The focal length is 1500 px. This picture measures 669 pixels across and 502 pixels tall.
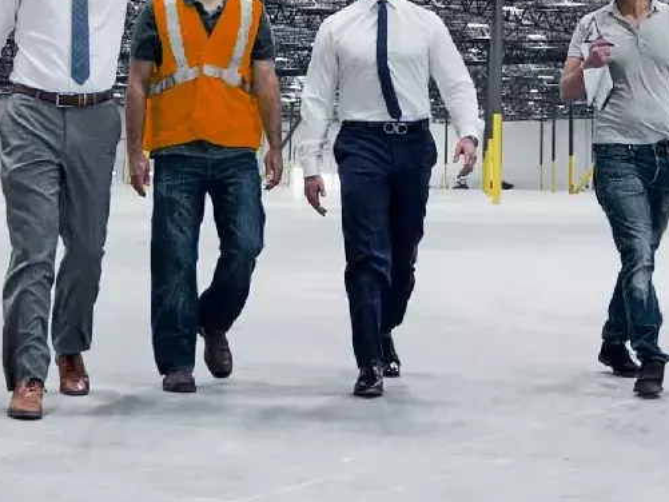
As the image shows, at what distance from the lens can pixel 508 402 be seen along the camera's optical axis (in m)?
5.36

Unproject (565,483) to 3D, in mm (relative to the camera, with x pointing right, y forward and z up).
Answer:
(611, 3996, -613)

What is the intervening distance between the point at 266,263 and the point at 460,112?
6.66 metres

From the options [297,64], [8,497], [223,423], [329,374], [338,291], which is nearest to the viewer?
[8,497]

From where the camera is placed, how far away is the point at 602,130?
5.93 m

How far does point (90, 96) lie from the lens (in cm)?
521

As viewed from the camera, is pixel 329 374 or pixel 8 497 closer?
pixel 8 497

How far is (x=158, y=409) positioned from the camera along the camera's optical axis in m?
5.16

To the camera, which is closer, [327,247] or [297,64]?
[327,247]

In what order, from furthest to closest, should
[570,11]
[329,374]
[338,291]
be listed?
[570,11] → [338,291] → [329,374]

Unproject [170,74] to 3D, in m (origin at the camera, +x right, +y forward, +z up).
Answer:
(-0.61, 5.55, 0.66)

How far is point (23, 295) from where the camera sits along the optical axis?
510cm

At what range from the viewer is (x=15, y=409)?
16.0 ft

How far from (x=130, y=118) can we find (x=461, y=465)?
2066 mm

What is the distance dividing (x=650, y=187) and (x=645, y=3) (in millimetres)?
783

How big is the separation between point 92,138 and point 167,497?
1.79 m

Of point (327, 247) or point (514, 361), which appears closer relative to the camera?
point (514, 361)

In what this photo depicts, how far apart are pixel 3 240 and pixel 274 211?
34.6 feet

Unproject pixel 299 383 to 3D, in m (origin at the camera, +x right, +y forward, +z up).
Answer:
(-0.13, 5.78, -0.50)

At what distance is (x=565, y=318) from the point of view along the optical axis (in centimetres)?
835

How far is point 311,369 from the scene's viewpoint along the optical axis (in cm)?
618

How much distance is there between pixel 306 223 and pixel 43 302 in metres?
15.7

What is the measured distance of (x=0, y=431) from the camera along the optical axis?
4.67 meters
